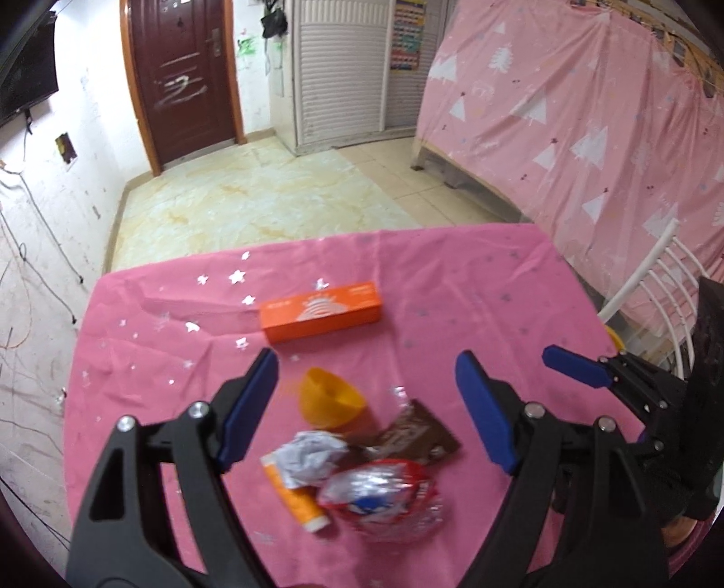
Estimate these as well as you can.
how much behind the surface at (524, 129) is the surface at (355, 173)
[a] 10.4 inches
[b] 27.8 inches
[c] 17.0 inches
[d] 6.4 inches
b
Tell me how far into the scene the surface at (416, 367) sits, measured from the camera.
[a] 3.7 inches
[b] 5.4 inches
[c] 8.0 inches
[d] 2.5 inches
c
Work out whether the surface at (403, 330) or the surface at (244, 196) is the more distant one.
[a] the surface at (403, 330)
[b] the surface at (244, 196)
b
